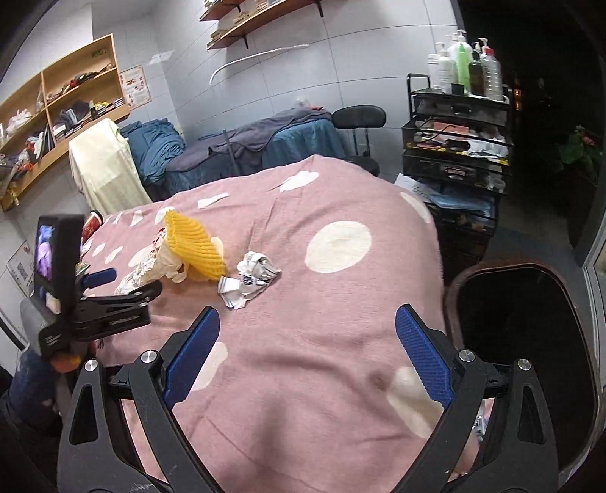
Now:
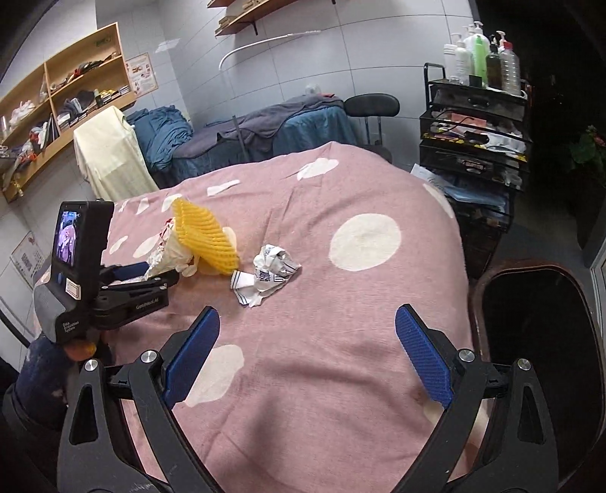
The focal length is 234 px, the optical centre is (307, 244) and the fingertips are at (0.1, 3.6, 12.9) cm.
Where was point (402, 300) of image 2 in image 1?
[368, 298]
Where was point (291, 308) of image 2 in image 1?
[271, 308]
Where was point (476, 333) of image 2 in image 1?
[450, 331]
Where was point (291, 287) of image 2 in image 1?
[271, 290]
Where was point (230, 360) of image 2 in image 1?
[215, 355]
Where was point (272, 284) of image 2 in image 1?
[255, 288]
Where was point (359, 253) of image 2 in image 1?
[332, 257]
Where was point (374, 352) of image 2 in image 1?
[340, 343]
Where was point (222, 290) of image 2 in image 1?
[210, 295]
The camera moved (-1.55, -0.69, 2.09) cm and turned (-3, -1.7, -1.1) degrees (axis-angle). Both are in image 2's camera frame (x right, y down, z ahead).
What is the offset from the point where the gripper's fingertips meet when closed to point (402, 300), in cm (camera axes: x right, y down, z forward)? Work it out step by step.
Same point in image 1: (368, 298)
Lens distortion: too large to triangulate
Depth by eye ≈ 15.6 cm
Right of the camera ≈ 6.9 cm
Down from the camera ≈ 4.0 cm
Offset = (right, down, depth) - fingertips = (6.9, 4.0, 15.6) - (0.1, 3.6, 12.9) = (6.8, 0.4, 2.7) cm
If I closed now, would that point be between the fingertips? no
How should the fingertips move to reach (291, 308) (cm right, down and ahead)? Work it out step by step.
Same point in image 1: (271, 308)
Lens distortion: too large to triangulate
Depth by eye ≈ 20.8 cm
Right of the camera = (x - centre x) · depth / focal length = (291 - 307) · 20.8 / 234 = -1.4 cm
Down from the camera = (y - centre y) · depth / focal length = (308 - 244) · 20.8 / 234 = 5.7 cm
Offset = (right, down, depth) - fingertips = (-1.4, 5.7, 20.8) - (0.1, 3.6, 12.9) = (-1.5, 2.1, 7.9) cm
If I closed now, would that point be between the fingertips? no
